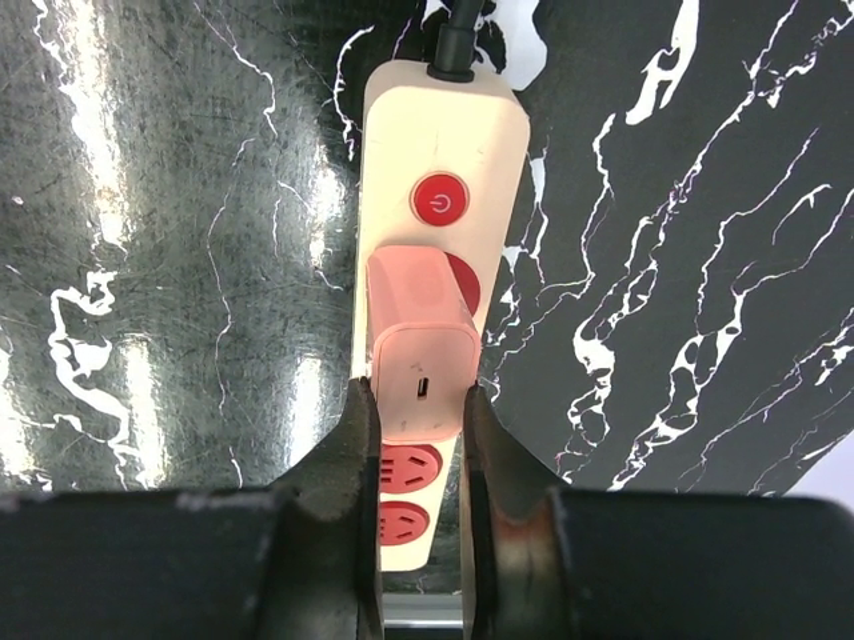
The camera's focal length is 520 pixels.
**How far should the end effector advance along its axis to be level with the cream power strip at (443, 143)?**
48 mm.

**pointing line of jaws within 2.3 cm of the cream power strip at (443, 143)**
No.

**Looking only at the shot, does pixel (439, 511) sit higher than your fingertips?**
No.

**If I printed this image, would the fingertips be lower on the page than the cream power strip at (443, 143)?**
Yes.

